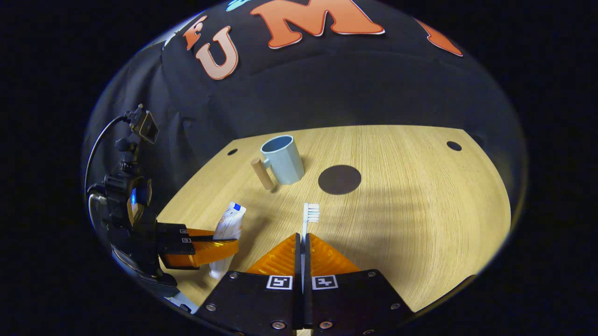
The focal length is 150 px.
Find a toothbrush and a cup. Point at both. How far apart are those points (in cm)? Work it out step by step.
Toothbrush: at (310, 206), depth ≈ 15.0 cm
Cup: at (279, 150), depth ≈ 27.1 cm
Gap across the image ≈ 9.9 cm
Depth gap = 27.1 - 15.0 = 12.1 cm
Total distance = sqrt(gap across the image^2 + depth gap^2) = sqrt(9.9^2 + 12.1^2) = 15.6 cm
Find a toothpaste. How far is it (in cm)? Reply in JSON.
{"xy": [229, 227], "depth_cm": 18.3}
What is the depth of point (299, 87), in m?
0.412
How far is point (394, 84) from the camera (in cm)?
28.9
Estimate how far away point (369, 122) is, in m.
0.440
